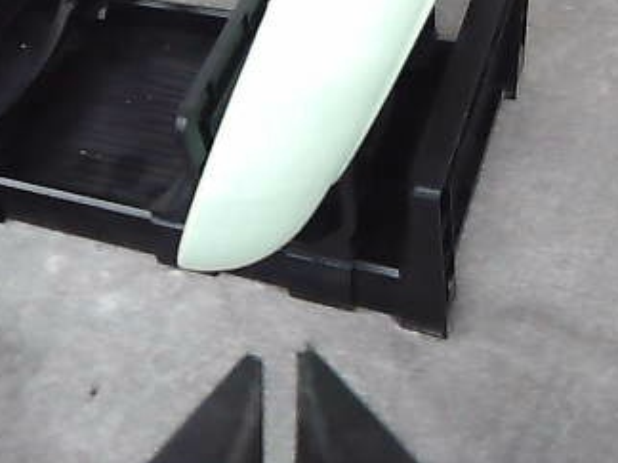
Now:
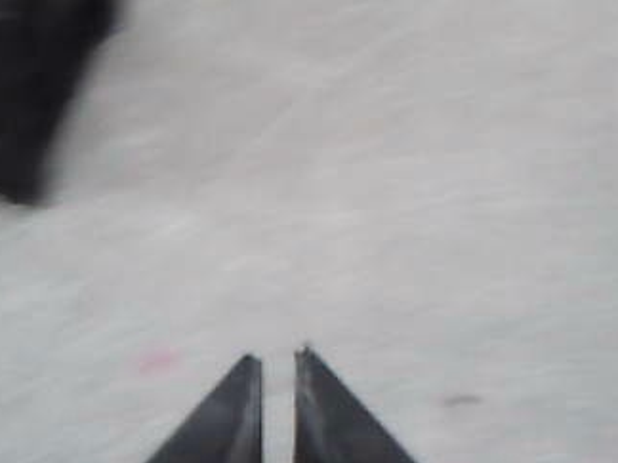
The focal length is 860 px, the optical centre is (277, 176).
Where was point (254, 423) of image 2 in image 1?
on the gripper
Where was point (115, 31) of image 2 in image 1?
[510, 101]
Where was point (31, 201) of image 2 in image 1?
[437, 330]
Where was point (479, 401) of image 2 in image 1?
out of view
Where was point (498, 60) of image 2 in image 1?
out of view
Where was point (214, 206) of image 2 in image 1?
out of view
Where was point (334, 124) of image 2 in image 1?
out of view
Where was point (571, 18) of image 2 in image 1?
out of view
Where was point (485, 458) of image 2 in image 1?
out of view
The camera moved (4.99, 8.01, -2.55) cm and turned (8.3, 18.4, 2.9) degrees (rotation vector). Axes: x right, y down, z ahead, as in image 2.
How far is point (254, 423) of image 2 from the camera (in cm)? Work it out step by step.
In image 1: it moves with the camera, so can't triangulate
Depth ≈ 10.3 cm
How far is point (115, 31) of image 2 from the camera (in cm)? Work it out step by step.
In image 1: (510, 101)
Lens distortion: small
Without the rotation = (510, 101) rotated by (-8.3, -18.4, -2.9) degrees = (227, 223)
Shift in y = 223 − 31 = 192 px
Pixels from centre = 223 − 176 = 47 px
Depth = (focal length × move down − pixels from centre × move ahead) ÷ shift = (860 × 8.01 − 47 × (-2.55)) ÷ 192 = (6888.6 − (-119.85)) ÷ 192 = 7008.45 ÷ 192 = 36.5 cm
